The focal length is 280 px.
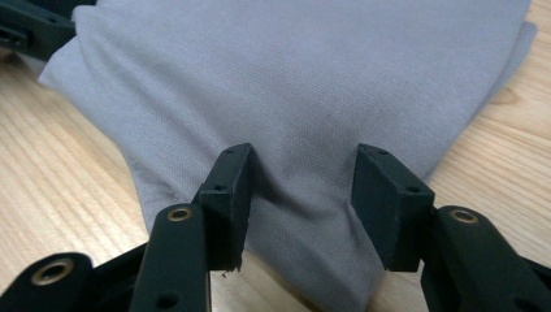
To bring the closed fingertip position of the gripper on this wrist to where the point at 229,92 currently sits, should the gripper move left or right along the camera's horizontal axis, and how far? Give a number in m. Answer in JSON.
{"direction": "left", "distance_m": 0.025}

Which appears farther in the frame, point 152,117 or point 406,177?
point 152,117

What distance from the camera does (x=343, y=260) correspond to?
0.09 metres

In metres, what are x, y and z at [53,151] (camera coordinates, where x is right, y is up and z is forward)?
(-0.107, 0.002, 0.136)

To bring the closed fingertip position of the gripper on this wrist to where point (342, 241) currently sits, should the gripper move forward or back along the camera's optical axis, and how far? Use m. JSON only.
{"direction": "back", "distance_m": 0.024}

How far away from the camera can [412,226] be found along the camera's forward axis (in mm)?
68

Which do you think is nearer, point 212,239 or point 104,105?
point 212,239

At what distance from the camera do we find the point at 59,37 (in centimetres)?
11.8

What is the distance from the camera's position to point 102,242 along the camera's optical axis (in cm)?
11.2

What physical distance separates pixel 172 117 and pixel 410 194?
0.08m

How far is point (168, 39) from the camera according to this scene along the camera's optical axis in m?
0.12

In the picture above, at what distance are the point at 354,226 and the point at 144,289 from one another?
64 millimetres

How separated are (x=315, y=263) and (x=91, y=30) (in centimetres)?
12.6

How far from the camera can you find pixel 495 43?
0.12 meters

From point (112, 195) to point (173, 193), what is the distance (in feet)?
0.13

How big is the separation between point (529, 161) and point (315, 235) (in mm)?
95

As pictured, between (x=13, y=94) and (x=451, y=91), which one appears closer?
(x=451, y=91)

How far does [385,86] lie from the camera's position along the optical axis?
102 mm

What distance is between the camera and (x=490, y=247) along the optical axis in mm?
56

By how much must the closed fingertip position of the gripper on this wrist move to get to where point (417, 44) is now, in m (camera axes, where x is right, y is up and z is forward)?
(0.053, 0.055, 0.010)

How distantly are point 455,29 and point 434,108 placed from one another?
0.176ft

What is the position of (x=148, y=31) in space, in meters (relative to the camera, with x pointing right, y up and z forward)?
(-0.056, 0.055, 0.124)

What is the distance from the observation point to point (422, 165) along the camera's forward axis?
0.318 feet

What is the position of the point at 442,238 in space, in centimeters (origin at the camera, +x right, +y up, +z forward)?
(3.7, -1.8, 6.2)

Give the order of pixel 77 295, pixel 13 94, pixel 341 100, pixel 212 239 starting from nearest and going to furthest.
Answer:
1. pixel 77 295
2. pixel 212 239
3. pixel 341 100
4. pixel 13 94

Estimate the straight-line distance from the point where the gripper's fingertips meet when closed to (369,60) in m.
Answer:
0.06

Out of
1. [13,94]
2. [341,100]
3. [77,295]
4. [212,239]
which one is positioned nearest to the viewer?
[77,295]
